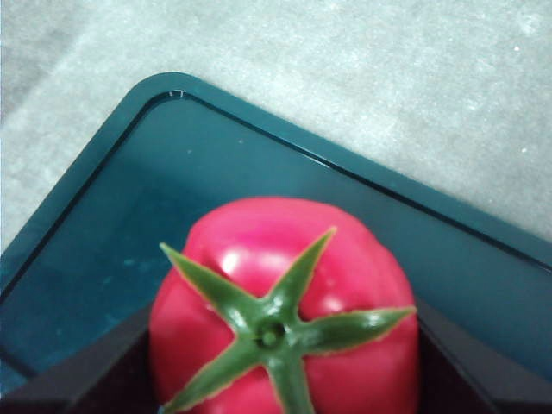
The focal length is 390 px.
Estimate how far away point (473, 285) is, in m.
0.17
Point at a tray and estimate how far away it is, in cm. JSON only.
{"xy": [183, 148], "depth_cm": 19.3}
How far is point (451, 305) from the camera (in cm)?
16.3
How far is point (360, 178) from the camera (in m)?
0.18
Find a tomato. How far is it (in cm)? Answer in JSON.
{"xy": [250, 241], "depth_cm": 7.6}
